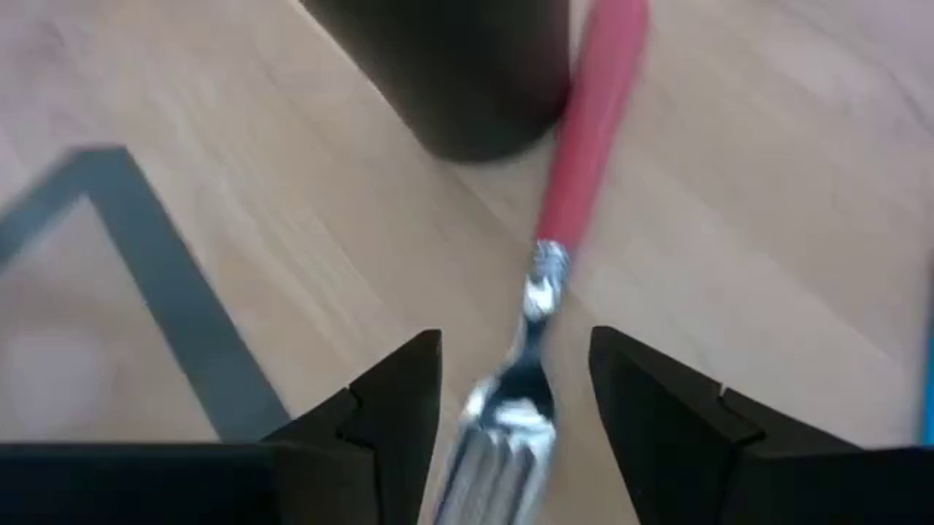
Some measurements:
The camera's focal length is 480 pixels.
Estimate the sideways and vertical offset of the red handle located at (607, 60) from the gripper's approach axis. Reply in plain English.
Move the gripper 1.4 in right and 2.5 in up.

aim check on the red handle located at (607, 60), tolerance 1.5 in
nope

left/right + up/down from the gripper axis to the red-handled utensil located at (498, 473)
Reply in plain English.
You'd move 0.1 in left and 1.8 in down.

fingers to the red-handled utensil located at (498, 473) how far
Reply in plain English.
About 1.9 in.

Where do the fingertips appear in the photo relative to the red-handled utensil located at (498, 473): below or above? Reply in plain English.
In the photo, the fingertips are above the red-handled utensil located at (498, 473).

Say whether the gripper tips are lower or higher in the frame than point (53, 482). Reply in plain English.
The gripper tips are higher in the frame.

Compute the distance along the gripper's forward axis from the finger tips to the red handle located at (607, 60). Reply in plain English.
Close to 2.8 in.

